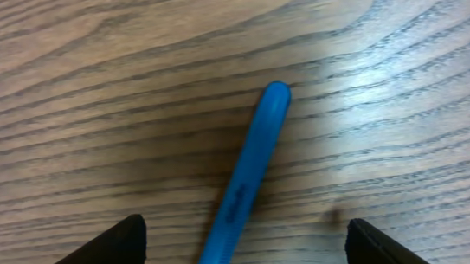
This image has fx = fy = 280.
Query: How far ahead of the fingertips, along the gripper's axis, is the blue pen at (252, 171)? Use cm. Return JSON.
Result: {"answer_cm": 1.2}
